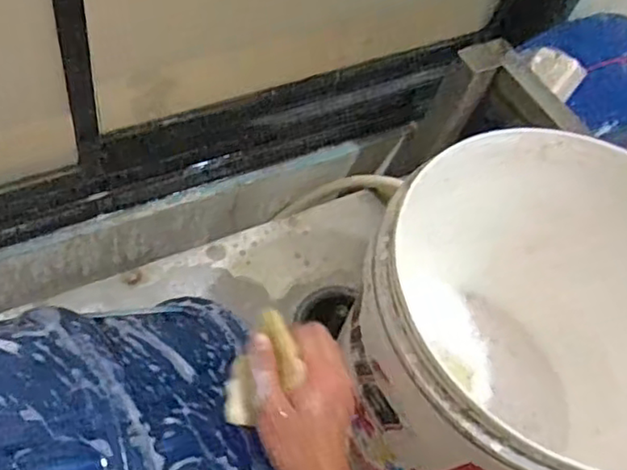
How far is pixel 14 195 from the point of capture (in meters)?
0.779

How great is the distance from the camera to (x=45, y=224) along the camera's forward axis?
81.3 cm

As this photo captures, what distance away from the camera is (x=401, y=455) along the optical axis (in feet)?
2.086

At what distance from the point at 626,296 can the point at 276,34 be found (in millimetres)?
921

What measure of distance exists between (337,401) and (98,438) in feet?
0.585

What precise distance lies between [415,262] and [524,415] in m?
0.212

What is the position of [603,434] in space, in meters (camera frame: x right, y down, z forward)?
(0.298, 0.211, 0.751)

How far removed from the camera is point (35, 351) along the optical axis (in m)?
0.425

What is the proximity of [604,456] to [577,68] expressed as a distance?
0.476 m

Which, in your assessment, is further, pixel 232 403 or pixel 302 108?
pixel 302 108

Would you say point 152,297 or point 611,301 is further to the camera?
point 152,297

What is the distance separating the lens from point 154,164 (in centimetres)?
87.5

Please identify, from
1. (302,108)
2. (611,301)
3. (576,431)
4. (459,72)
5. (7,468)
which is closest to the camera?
(7,468)

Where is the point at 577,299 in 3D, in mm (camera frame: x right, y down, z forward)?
(267, 67, 732)

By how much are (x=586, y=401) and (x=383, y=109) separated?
494 mm

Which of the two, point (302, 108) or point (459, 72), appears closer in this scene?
point (459, 72)

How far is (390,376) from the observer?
572 mm

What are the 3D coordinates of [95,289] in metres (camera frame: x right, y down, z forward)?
(-0.285, 0.071, 0.799)

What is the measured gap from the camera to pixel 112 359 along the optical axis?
1.472 ft

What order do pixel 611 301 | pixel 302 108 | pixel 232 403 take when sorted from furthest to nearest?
pixel 302 108 → pixel 611 301 → pixel 232 403

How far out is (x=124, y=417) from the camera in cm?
42.1

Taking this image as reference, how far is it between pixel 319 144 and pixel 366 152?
0.084 m

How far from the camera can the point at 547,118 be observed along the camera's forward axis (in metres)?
0.820
